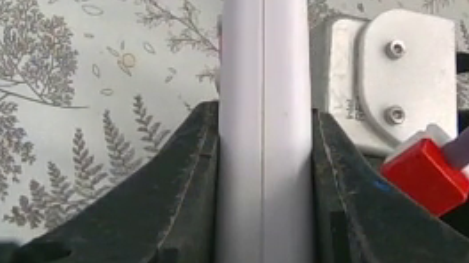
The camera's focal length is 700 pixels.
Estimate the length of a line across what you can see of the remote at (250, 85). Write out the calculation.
Actual size: about 1.6 cm
Edges: (219, 85), (310, 85)
Size in pixels = 310 - 219 = 91 px
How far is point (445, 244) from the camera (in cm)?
7.8
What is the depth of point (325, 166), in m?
0.11
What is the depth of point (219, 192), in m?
0.11
